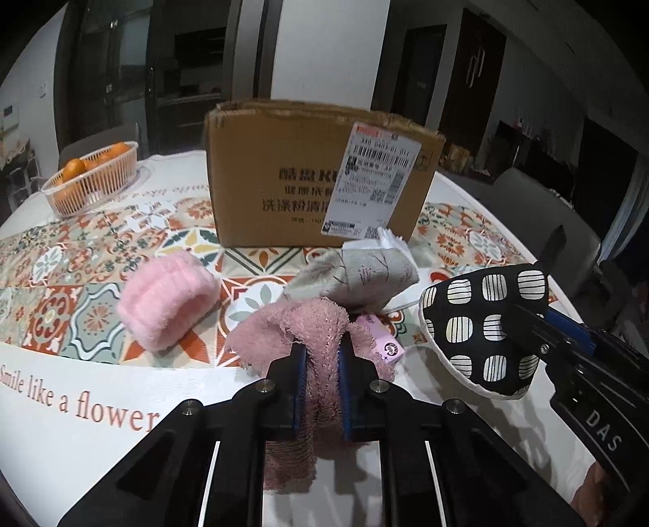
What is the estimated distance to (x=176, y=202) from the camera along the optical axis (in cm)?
33.3

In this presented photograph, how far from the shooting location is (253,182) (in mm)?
214

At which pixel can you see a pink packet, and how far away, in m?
[385, 343], 0.171 m

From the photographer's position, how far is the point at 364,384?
8.2cm

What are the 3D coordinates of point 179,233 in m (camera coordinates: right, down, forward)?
(-0.180, -0.054, 0.277)

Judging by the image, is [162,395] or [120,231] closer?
[162,395]

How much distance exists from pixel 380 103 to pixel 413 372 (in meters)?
3.764

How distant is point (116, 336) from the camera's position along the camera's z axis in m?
0.163

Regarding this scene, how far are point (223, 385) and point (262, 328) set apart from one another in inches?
2.79

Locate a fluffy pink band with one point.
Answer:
(166,302)

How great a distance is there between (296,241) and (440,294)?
0.555ft

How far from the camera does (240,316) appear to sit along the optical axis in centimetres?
20.4

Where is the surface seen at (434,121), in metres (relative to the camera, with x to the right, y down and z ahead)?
(1.183, -1.625, 2.054)

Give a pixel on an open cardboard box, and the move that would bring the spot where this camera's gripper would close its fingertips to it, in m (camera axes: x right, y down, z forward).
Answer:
[308, 178], offset (-0.012, -0.125, 0.089)

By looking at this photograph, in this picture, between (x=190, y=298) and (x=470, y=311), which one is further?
(x=190, y=298)

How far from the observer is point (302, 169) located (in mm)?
212

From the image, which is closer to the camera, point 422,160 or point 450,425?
point 450,425

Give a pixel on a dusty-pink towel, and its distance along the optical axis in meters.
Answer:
(308,324), 0.109 meters

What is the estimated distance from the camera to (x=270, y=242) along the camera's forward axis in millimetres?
268

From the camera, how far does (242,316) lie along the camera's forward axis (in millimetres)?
205

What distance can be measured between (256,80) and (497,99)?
101.55 inches
